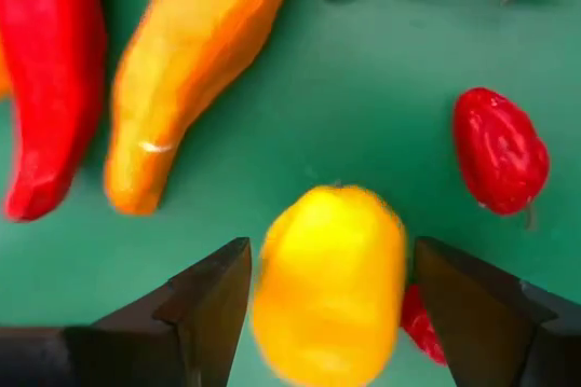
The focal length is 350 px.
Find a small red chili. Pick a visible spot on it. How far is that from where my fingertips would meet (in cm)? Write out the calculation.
Where the fingertips would meet: at (339, 253), depth ≈ 10.9 cm
Small red chili: at (500, 150), depth ≈ 10.2 cm
Forward = object depth - fingertip depth = 10.2 - 10.9 = -0.7 cm
Right of the fingertips ≈ 4.7 cm
Down from the fingertips ≈ -3.1 cm
Distance = √(forward² + right² + down²) = √((-0.7)² + 4.7² + (-3.1)²) = 5.7 cm
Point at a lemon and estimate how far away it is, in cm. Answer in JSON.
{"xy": [328, 285], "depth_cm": 9.4}
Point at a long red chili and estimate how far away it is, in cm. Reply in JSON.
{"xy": [53, 101], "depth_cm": 12.7}
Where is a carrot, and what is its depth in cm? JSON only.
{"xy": [181, 86], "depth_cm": 11.2}
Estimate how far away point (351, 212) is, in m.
0.098
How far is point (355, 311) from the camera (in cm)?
9.4
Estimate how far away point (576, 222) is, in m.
0.120
